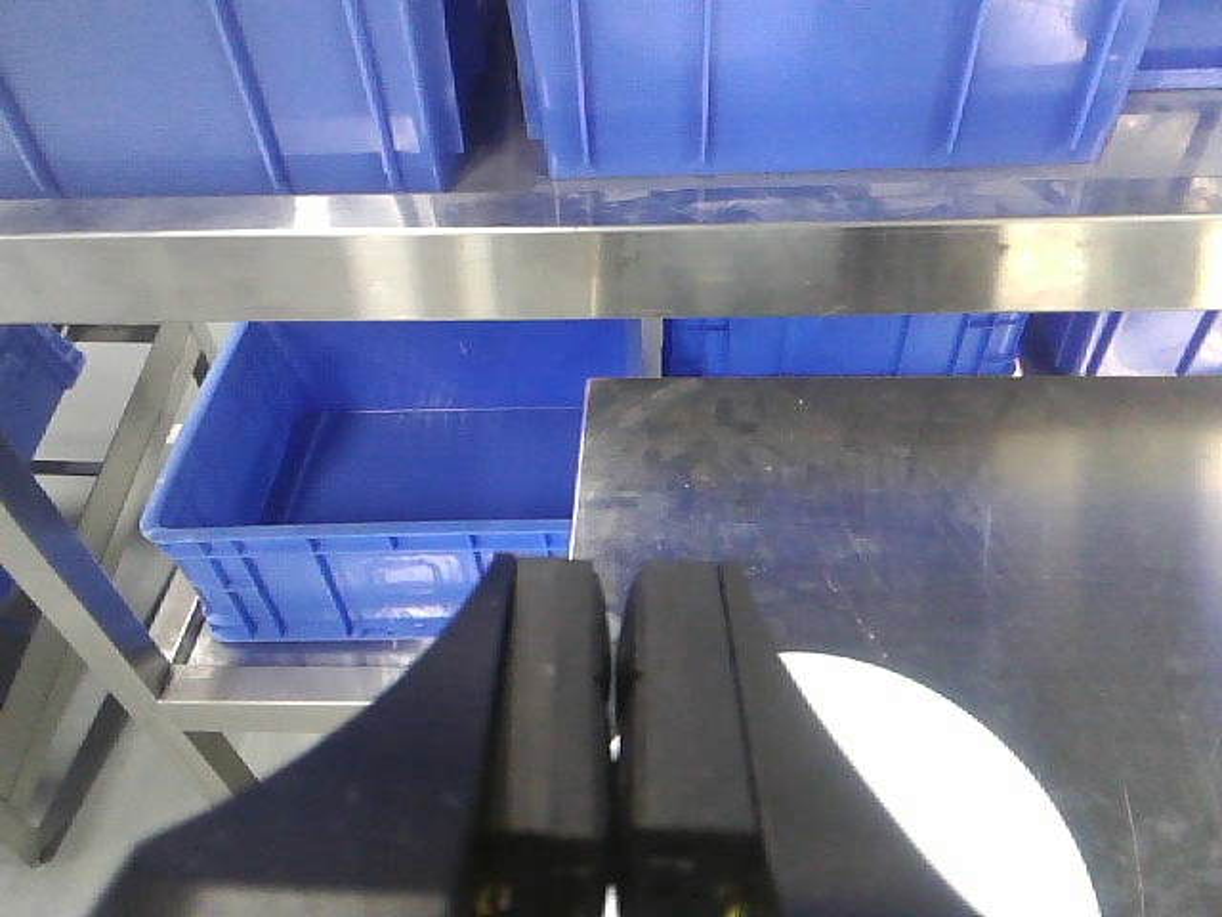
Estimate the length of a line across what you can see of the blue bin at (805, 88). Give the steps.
Actual size ≈ 31.5 cm
Edges: (524, 88), (1127, 88)
Size in pixels = 1127 − 524 = 603 px
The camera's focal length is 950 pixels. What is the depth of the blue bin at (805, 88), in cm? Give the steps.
Distance = focal length × actual size ÷ size in pixels = 950 × 31.5 ÷ 603 = 49.6 cm
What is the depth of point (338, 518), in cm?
103.4
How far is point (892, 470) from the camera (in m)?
0.495
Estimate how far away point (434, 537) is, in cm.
80.6
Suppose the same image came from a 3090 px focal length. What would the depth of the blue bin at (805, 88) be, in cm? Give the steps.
Distance = focal length × actual size ÷ size in pixels = 3090 × 31.5 ÷ 603 = 161.4 cm
